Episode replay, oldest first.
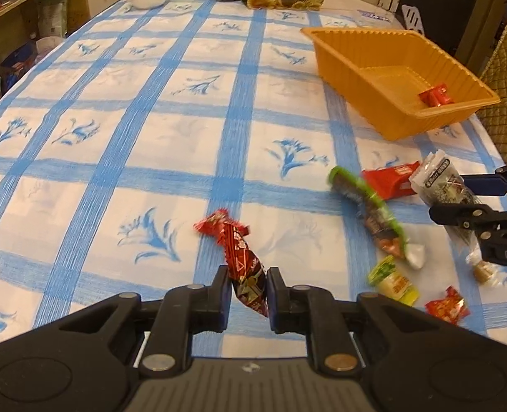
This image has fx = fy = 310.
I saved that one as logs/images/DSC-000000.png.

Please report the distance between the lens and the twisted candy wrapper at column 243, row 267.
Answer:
Depth: 13.9cm.
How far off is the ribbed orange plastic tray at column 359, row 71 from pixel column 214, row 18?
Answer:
Around 37.8cm.
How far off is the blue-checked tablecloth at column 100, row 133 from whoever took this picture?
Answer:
31.3cm, roughly.
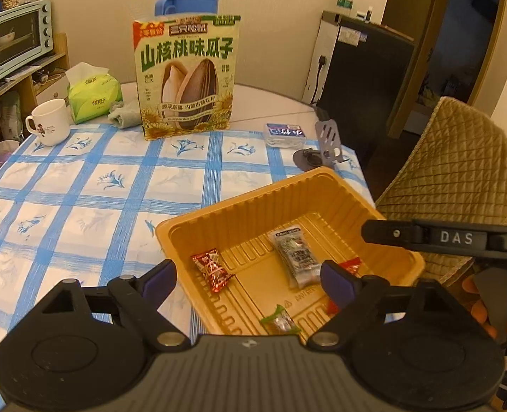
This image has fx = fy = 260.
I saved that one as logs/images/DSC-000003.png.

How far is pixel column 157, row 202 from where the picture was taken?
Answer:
Roughly 39.0cm from the viewpoint.
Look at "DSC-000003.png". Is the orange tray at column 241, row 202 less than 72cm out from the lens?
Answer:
Yes.
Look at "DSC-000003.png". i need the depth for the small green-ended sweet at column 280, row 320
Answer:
That's 27.4cm.
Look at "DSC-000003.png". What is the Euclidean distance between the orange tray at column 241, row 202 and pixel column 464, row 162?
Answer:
About 66.7cm apart.
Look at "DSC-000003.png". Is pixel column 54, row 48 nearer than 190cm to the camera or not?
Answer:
Yes.
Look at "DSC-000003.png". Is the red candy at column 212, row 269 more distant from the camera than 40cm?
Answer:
No.
